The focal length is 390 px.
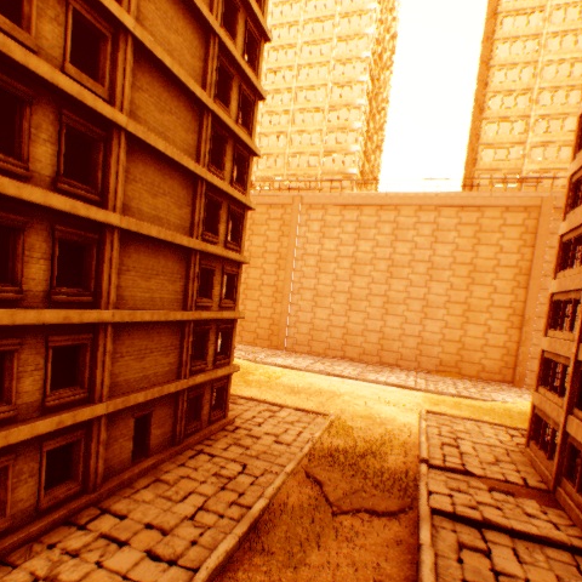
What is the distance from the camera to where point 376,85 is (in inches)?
2471

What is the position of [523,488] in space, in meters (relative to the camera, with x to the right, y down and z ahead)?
(10.09, 8.66, 16.83)

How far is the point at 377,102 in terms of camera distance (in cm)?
6460

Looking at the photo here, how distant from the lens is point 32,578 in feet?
28.1

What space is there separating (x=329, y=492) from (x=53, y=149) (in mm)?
14567

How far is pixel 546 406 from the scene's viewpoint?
19.1m

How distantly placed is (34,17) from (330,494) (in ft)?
55.9

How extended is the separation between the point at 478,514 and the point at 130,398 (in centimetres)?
1303

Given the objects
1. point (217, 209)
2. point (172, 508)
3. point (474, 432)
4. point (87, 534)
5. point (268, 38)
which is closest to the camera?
point (87, 534)

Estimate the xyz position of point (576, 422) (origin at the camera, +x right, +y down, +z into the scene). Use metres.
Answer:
(11.15, 5.24, 15.53)

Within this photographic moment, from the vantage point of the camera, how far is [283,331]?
4666cm

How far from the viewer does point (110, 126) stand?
12.4 m

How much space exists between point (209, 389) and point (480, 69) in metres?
68.2

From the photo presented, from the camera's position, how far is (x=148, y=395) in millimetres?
14410

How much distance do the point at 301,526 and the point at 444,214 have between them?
3718 cm

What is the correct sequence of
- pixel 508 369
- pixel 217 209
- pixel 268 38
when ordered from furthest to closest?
pixel 508 369, pixel 268 38, pixel 217 209

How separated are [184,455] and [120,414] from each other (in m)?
4.53

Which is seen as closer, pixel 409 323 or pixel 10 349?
pixel 10 349

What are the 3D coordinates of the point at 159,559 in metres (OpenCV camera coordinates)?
(-3.63, 7.42, 9.82)

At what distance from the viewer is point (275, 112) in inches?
2326

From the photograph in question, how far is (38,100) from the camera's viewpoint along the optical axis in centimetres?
1010

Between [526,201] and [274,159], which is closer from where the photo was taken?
[526,201]

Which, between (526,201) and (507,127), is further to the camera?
(507,127)
